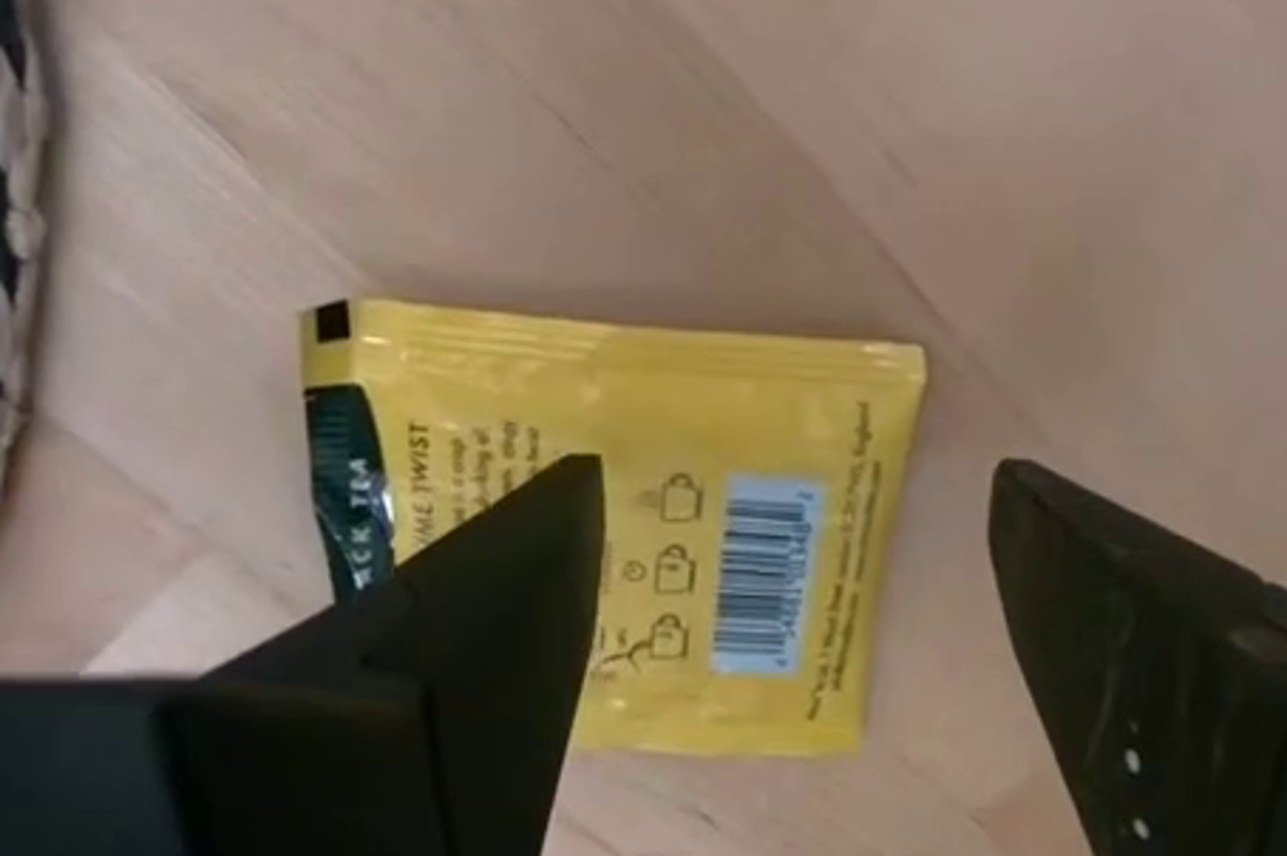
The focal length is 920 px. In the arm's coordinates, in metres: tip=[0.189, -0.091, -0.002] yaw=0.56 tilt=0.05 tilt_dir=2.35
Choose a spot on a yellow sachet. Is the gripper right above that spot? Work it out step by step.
Yellow sachet: at (744, 426)
Spot straight below the gripper: (790, 478)
Error right in the picture ≈ -0.006 m
Error up in the picture ≈ 0.007 m
Picture right, in the arm's axes = (cos(yaw), sin(yaw)) = (cos(0.56), sin(0.56)) = (0.847, 0.531)
Picture up, in the arm's axes = (-sin(yaw), cos(yaw)) = (-0.531, 0.847)
Move = error right * picture right + error up * picture up = -0.006 * (0.847, 0.531) + 0.007 * (-0.531, 0.847) = (-0.009, 0.003) m
Target = tip + move = (0.189, -0.091) + (-0.009, 0.003) = (0.180, -0.088) m
Length of the move = sqrt((-0.009)^2 + 0.003^2) = 0.009 m
Lined up (within 0.02 m)? 0.009 < 0.02, so yes
